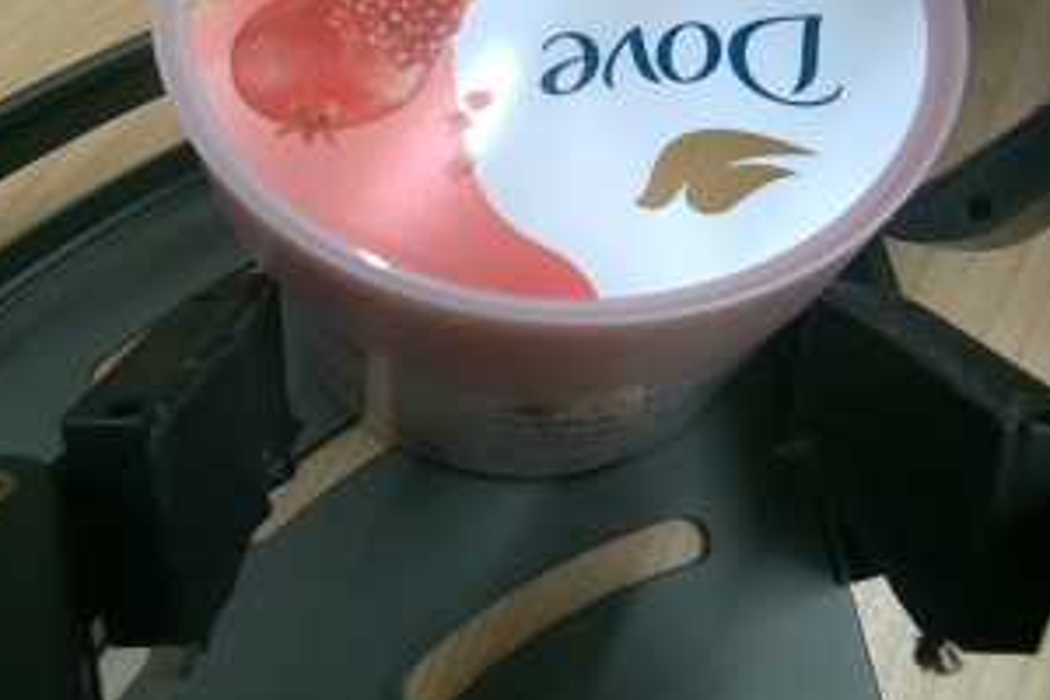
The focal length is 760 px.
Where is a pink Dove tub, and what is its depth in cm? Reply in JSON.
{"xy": [568, 110], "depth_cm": 8.3}
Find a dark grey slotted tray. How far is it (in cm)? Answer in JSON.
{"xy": [726, 642], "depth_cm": 12.5}
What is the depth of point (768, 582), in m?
0.129
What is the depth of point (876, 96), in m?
0.086
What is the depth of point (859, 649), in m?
0.125
